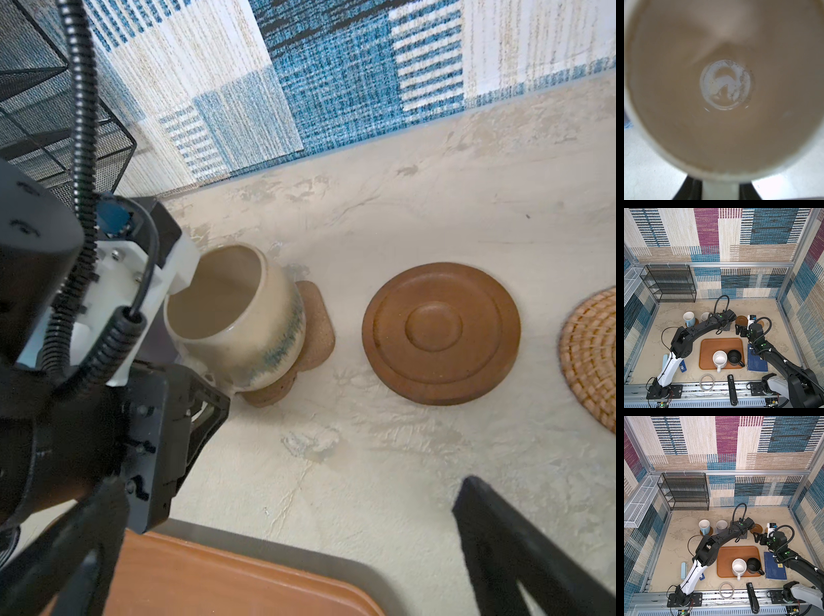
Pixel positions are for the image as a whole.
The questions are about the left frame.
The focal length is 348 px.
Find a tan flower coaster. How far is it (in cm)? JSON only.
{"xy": [317, 325], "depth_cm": 30.8}
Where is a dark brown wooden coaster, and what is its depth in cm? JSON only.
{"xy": [441, 332], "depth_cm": 25.8}
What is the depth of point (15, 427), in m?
0.117
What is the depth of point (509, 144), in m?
0.338
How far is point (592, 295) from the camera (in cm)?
23.6
